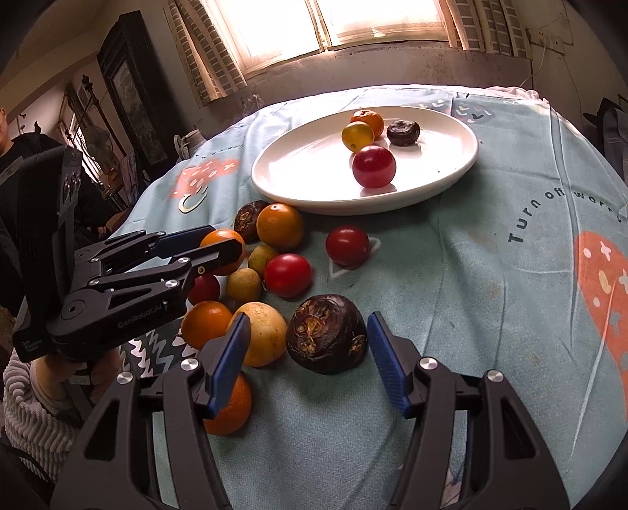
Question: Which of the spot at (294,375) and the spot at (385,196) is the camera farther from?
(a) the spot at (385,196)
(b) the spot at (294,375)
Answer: (a) the spot at (385,196)

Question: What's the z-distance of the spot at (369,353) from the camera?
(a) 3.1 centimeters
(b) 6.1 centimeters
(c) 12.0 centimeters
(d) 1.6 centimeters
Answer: (c) 12.0 centimeters

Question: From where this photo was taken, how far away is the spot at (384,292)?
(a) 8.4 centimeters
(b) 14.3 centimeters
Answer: (b) 14.3 centimeters

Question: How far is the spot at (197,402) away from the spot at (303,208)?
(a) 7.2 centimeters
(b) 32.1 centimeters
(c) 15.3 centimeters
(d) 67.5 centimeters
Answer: (c) 15.3 centimeters

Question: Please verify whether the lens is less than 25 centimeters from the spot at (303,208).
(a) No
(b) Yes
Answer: (b) Yes

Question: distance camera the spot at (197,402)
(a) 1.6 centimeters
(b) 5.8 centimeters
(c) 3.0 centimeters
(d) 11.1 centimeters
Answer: (b) 5.8 centimeters

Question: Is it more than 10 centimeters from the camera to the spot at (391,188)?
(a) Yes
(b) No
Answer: (a) Yes

